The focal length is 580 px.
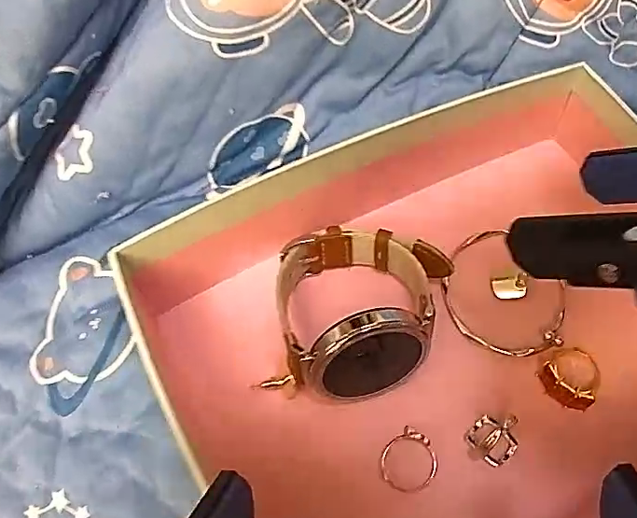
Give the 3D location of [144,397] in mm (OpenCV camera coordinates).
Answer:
(-64, 47, 196)

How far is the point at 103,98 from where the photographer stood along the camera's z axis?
0.211m

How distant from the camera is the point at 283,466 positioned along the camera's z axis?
184mm

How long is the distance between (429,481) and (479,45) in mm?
186

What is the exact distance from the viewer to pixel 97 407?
19.3 cm

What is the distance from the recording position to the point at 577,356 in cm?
19.7

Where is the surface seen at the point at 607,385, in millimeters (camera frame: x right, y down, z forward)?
(107, 47, 190)

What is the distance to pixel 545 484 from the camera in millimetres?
174

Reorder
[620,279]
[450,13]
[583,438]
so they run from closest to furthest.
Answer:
[620,279] → [583,438] → [450,13]

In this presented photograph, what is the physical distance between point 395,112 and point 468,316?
98 mm

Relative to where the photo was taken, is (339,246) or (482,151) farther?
(482,151)

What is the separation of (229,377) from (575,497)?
0.130 meters

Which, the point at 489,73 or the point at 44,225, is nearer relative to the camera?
the point at 44,225

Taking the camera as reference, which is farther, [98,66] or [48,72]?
[98,66]

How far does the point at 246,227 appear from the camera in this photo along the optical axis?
0.200 metres

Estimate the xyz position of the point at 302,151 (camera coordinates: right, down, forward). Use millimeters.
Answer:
(-8, -48, 252)

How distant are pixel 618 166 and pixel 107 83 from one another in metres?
0.190

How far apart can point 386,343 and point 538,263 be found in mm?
54

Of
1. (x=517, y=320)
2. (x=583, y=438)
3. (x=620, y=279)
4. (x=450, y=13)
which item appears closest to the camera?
(x=620, y=279)

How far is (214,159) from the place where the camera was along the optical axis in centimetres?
23.9

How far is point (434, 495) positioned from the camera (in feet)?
0.577

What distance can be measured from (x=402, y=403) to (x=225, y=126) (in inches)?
5.12

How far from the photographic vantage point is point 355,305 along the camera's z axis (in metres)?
0.212
